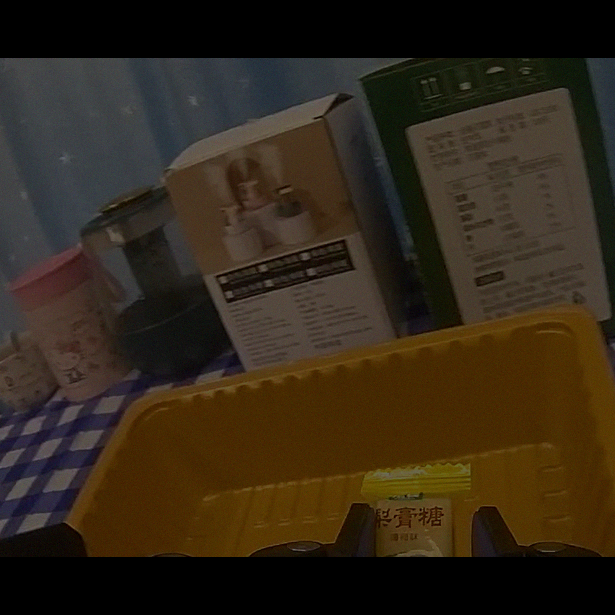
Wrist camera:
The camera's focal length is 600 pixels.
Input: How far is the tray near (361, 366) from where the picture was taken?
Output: 309 mm.
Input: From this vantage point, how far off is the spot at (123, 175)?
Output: 851 mm from the camera.
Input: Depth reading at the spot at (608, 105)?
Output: Depth: 565 mm.
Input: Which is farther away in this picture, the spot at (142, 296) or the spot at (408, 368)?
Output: The spot at (142, 296), I'd say.
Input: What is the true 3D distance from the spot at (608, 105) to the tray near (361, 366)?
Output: 458 mm or so.
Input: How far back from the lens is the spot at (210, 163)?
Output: Approximately 437 mm.
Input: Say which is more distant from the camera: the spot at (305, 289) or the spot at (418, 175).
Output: It's the spot at (305, 289).
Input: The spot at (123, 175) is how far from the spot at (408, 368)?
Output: roughly 676 mm
